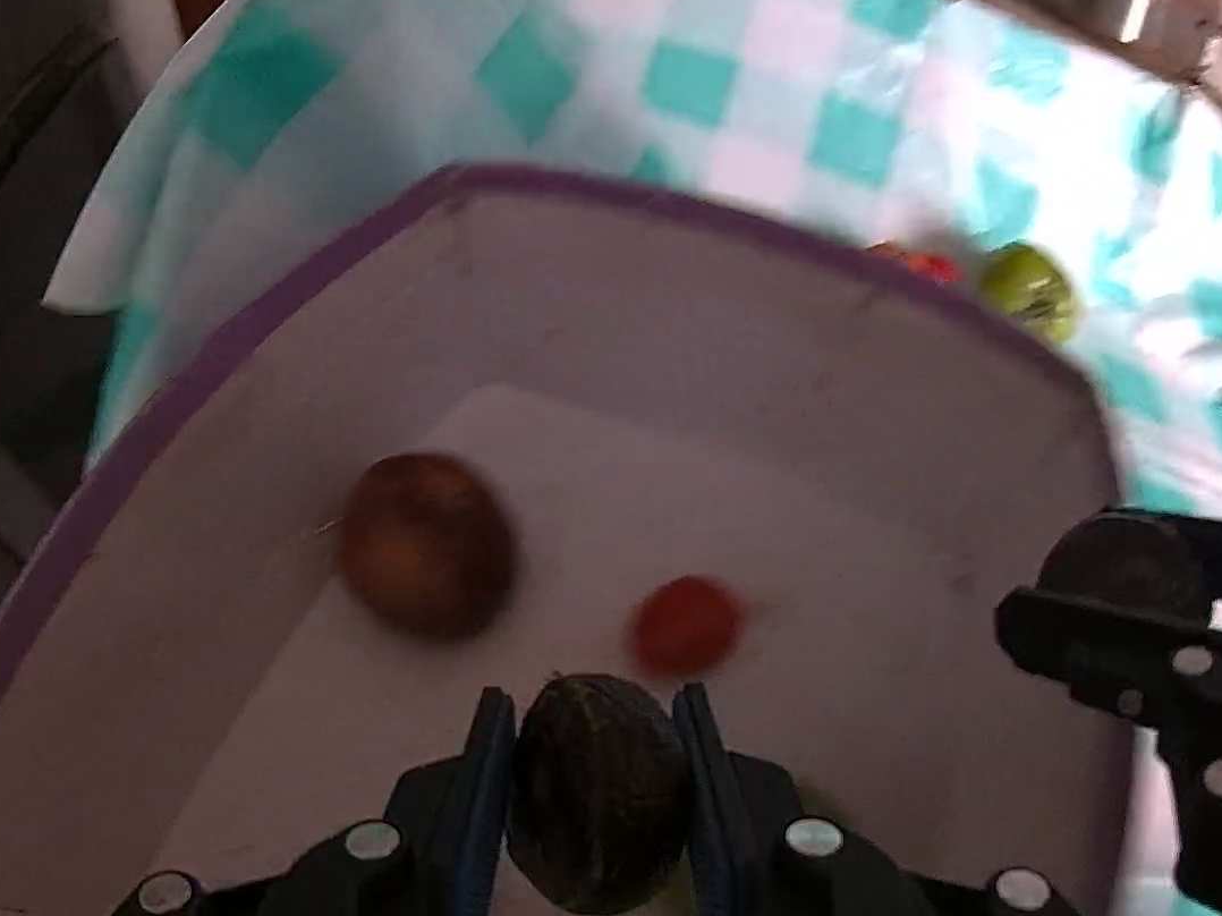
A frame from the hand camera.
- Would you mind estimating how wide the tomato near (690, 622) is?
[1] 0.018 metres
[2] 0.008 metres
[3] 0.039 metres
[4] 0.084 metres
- 3
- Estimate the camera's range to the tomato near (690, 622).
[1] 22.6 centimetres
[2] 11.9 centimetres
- 1
